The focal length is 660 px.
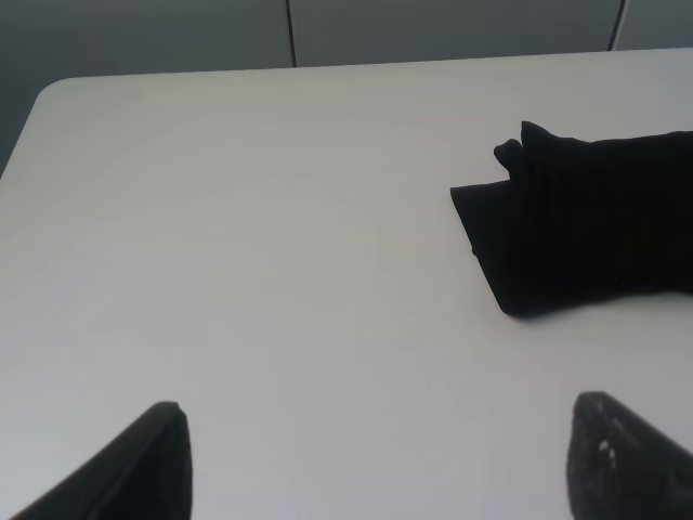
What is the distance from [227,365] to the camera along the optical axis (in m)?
0.450

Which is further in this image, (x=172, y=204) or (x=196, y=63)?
(x=196, y=63)

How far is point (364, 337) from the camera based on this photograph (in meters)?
0.463

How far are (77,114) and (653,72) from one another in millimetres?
567

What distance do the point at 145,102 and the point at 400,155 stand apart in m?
0.258

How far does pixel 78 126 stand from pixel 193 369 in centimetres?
30.6

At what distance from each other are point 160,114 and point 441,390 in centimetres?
38.6

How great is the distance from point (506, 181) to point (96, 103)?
1.306ft

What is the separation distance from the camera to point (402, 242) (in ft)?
1.709

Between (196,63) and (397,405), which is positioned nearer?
(397,405)

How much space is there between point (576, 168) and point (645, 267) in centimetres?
10.4

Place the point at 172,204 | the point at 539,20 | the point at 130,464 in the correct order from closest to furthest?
the point at 130,464, the point at 172,204, the point at 539,20

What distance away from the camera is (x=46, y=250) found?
522mm

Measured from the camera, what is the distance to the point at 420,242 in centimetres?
52.0

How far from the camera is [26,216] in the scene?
1.798 feet

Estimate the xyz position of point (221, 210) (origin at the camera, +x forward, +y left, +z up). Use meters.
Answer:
(0.549, 0.103, 0.038)

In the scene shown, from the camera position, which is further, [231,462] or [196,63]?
[196,63]

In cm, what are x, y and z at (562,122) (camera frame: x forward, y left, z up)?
(61.5, -20.2, 12.4)

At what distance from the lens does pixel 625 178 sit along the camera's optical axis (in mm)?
540

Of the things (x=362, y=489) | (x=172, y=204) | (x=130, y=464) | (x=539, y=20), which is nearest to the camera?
(x=130, y=464)

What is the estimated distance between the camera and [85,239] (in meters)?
0.529

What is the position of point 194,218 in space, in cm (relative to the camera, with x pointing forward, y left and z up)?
(54.4, 12.4, 3.2)

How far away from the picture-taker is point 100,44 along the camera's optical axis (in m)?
0.774
